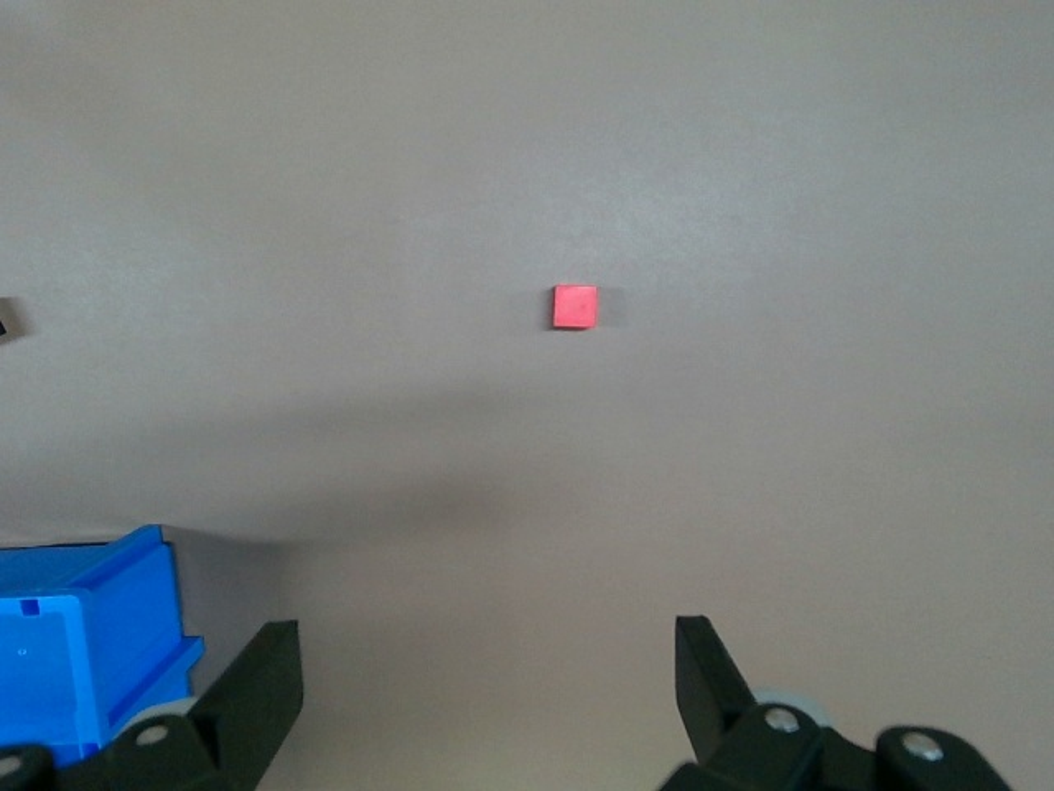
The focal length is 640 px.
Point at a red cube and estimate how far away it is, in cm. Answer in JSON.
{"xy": [577, 304], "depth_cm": 54.0}
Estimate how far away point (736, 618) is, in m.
0.608
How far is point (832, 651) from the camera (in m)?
0.612
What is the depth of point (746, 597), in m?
0.605
